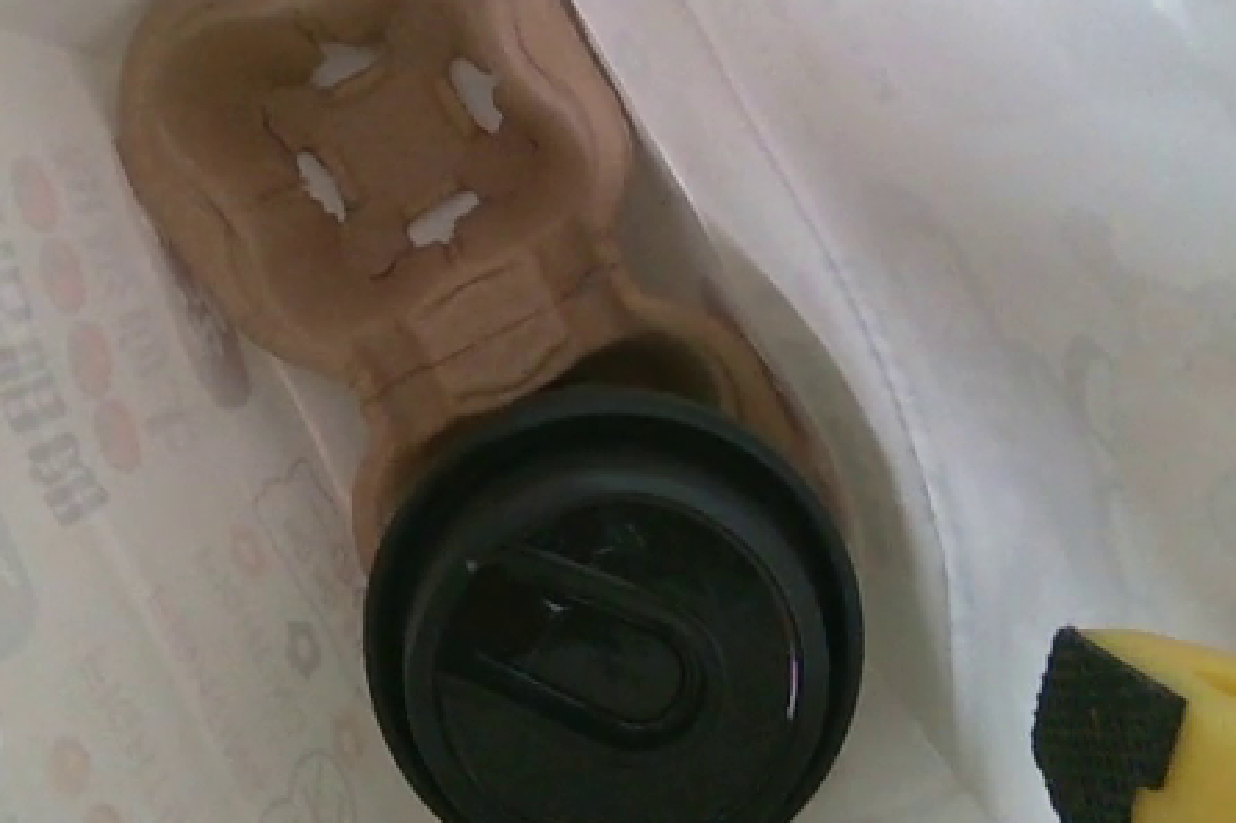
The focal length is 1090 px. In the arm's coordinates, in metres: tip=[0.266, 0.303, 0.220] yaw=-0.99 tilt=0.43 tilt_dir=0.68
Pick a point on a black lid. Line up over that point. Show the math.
Black lid: pixel (605, 574)
Where the gripper would land: (538, 476)
Offset right in the image ≈ 0.011 m
Offset up in the image ≈ -0.016 m
Image right, in the arm's axes = (cos(yaw), sin(yaw)) = (cos(-0.99), sin(-0.99)) = (0.549, -0.836)
Image up, in the arm's axes = (-sin(yaw), cos(yaw)) = (0.836, 0.549)
Move = offset right · image right + offset up · image up = 0.011 · (0.549, -0.836) + (-0.016) · (0.836, 0.549) = (-0.007, -0.018) m
Target = tip + move = (0.266, 0.303) + (-0.007, -0.018) = (0.259, 0.285) m
Distance to move = √((-0.007)² + (-0.018)²) = 0.019 m
Already lined up (within 0.02 m)? 0.019 < 0.02, so yes
